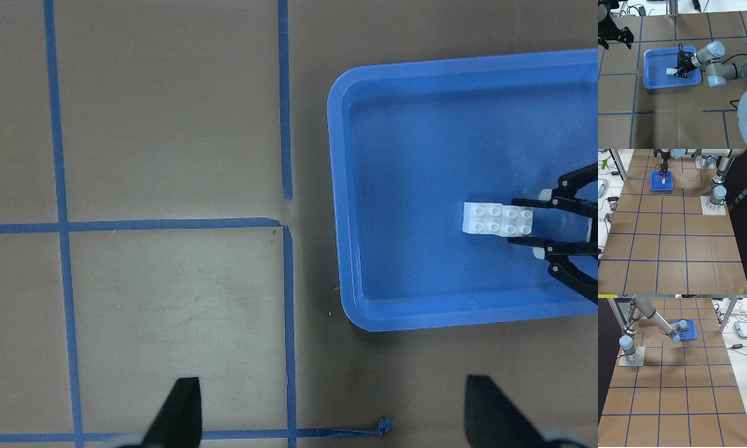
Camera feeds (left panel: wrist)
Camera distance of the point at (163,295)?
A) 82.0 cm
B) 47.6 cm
B
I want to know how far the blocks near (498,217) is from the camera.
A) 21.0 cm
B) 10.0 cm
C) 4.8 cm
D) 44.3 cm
D
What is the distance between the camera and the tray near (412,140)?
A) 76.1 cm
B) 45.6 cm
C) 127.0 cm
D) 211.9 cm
B
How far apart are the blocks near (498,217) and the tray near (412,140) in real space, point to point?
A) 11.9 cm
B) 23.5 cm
A
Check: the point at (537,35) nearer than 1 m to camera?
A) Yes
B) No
A
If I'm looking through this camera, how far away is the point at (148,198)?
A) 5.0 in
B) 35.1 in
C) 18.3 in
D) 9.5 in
C
